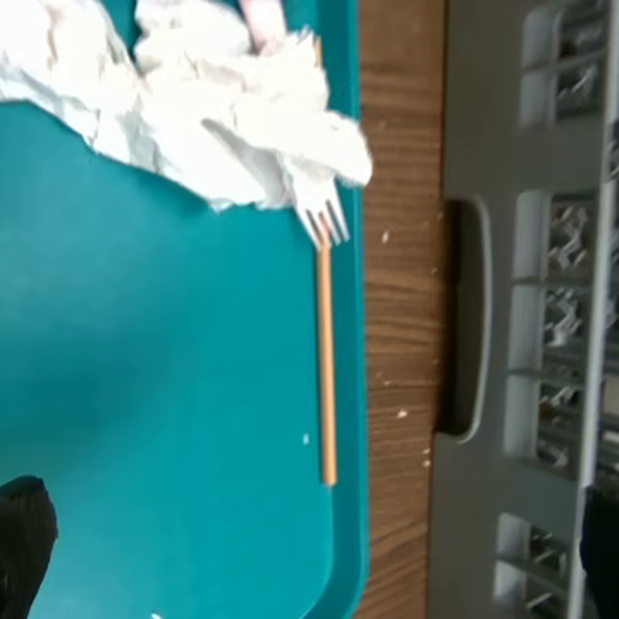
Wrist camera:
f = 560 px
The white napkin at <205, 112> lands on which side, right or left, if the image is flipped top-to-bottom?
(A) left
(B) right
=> (A) left
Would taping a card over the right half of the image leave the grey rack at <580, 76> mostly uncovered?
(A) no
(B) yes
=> (A) no
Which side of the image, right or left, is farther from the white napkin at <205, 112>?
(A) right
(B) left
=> (A) right
